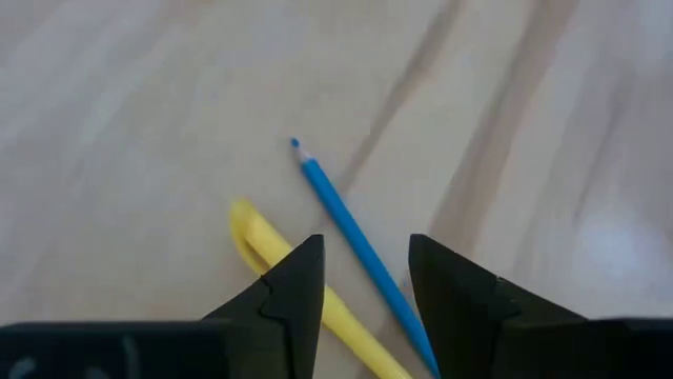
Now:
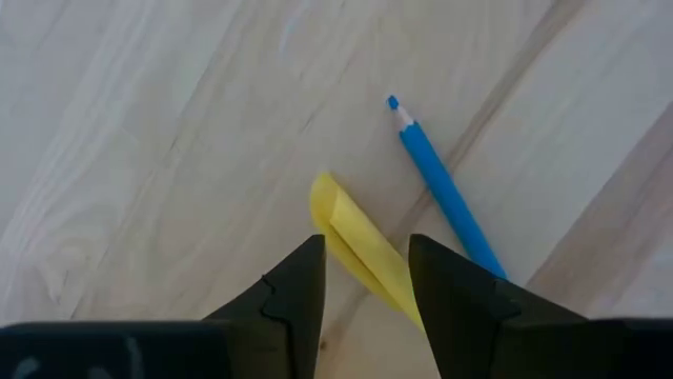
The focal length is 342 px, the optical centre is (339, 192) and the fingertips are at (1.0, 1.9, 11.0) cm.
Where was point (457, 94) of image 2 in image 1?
[341, 138]
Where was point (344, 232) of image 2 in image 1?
[260, 248]
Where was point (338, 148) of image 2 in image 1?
[249, 179]
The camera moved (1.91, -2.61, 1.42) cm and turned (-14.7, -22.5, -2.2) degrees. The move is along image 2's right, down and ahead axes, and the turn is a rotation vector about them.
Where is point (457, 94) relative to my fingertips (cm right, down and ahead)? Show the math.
Same point in image 1: (341, 138)
Lens distortion: small
Without the rotation = (341, 138) rotated by (14.7, 22.5, 2.2) degrees = (495, 34)
Shift in y = 34 - 94 = -60 px
Pixels from centre = 34 - 192 = -158 px
Depth = (focal length * move down - pixels from centre * move ahead) / shift = (342 * (-2.61) - (-158) * 1.42) / (-60) = (-892.62 - (-224.36)) / (-60) = -668.26 / (-60) = 11.1 cm
Right of the camera = (x - centre x) * depth / focal length = (457 - 339) * 11.1 / 342 = 3.8 cm
Down from the camera = (y - centre y) * depth / focal length = (94 - 192) * 11.1 / 342 = -3.2 cm
From the fingertips = (right, down, depth) - fingertips = (3.8, -3.2, 11.1) - (1.0, 1.9, 11.0) = (2.8, -5.1, 0.1) cm
Between the fingers? no
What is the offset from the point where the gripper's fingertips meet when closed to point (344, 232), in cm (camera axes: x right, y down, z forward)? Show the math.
Same point in image 1: (260, 248)
Lens distortion: small
Without the rotation = (260, 248) rotated by (14.7, 22.5, 2.2) degrees = (397, 158)
Shift in y = 158 - 232 = -74 px
Pixels from centre = 158 - 192 = -34 px
Depth = (focal length * move down - pixels from centre * move ahead) / shift = (342 * (-2.61) - (-34) * 1.42) / (-74) = (-892.62 - (-48.28)) / (-74) = -844.34 / (-74) = 11.4 cm
Right of the camera = (x - centre x) * depth / focal length = (344 - 339) * 11.4 / 342 = 0.2 cm
Down from the camera = (y - centre y) * depth / focal length = (232 - 192) * 11.4 / 342 = 1.3 cm
From the fingertips = (right, down, depth) - fingertips = (0.2, 1.3, 11.4) - (1.0, 1.9, 11.0) = (-0.8, -0.6, 0.4) cm
Between the fingers? maybe
